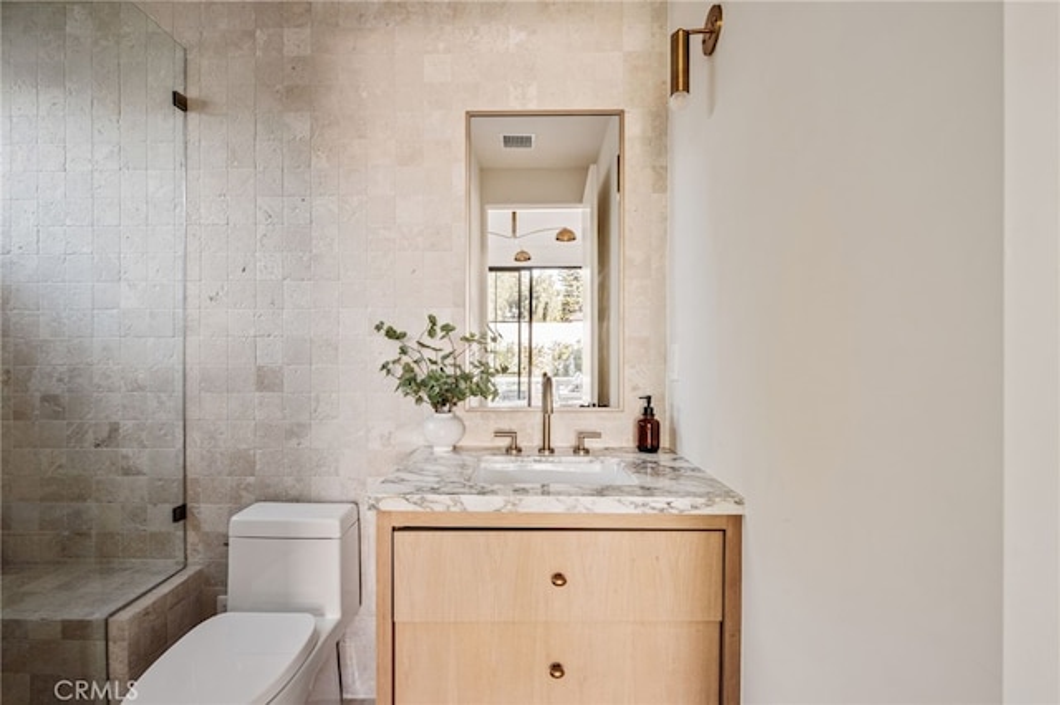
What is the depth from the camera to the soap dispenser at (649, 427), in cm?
168.8
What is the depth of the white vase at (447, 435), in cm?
165.8
